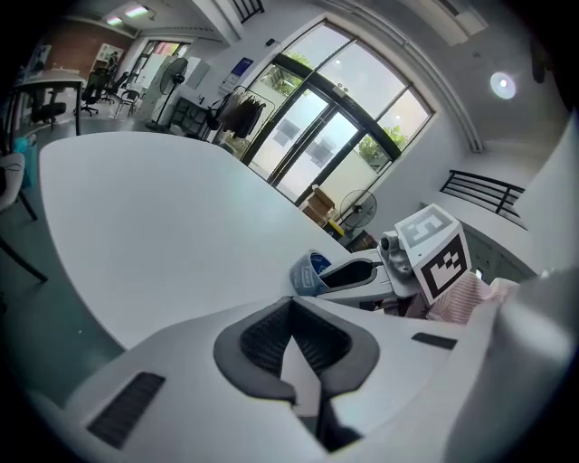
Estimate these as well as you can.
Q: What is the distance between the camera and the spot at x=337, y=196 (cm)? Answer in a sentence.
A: The z-distance from the camera to the spot at x=337, y=196 is 291.7 centimetres.
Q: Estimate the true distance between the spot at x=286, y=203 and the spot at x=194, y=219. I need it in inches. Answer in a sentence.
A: The Euclidean distance from the spot at x=286, y=203 to the spot at x=194, y=219 measures 13.7 inches.
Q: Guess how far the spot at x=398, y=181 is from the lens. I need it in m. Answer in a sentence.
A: The range from the camera to the spot at x=398, y=181 is 2.372 metres.
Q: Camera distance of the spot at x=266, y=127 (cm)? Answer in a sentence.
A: From where the picture was taken, the spot at x=266, y=127 is about 242.2 centimetres away.
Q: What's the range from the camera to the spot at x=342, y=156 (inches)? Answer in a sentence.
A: The spot at x=342, y=156 has a depth from the camera of 100.7 inches.
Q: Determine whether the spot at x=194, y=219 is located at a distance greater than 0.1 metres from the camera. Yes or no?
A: Yes.
